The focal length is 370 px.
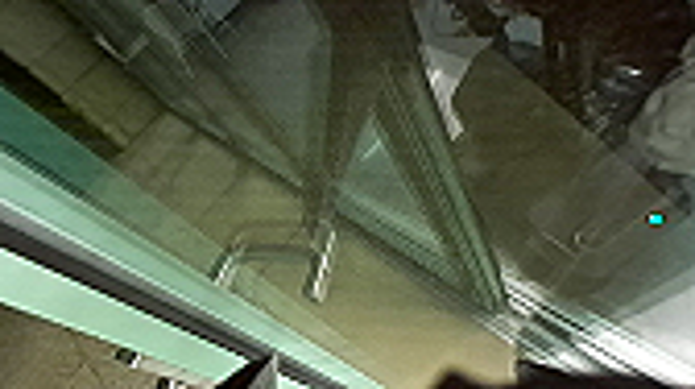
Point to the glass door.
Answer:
(155, 242)

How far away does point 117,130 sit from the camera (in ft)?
0.814

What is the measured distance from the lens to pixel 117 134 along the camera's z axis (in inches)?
9.86

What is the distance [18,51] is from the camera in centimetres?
17.6

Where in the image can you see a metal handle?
(324, 262)
